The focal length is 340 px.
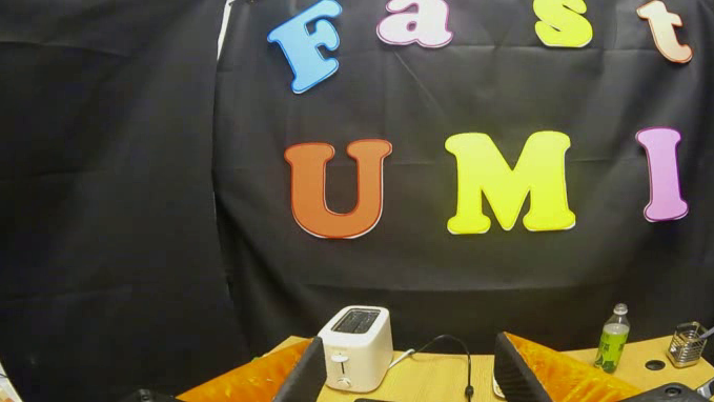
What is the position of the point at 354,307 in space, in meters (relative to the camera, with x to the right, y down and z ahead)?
(-0.012, 0.292, 0.778)

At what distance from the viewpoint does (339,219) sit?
913 millimetres

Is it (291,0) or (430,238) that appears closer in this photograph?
(430,238)

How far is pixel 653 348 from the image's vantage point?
0.501 m

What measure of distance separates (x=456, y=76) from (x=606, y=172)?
1.625 feet

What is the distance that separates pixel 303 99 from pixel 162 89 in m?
0.445

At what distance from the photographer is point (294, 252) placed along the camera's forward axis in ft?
3.133

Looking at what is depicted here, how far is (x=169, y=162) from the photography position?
86.5 cm

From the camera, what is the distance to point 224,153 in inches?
40.13

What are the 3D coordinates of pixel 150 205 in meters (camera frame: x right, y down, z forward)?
(-0.578, 0.016, 0.810)

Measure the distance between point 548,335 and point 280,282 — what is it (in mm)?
792

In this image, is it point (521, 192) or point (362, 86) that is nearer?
point (521, 192)

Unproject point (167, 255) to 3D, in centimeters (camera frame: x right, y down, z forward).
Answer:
(-54.5, 17.1, 83.9)

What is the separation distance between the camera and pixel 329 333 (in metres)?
0.637

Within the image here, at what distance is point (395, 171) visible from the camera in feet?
2.826

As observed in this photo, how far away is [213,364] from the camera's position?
88.8 cm

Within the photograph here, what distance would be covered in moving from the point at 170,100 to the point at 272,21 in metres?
0.452

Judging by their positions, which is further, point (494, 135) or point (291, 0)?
point (291, 0)

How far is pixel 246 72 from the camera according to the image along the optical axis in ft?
3.277

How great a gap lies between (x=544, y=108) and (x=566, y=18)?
1.167ft

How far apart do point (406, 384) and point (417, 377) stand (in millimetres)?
41
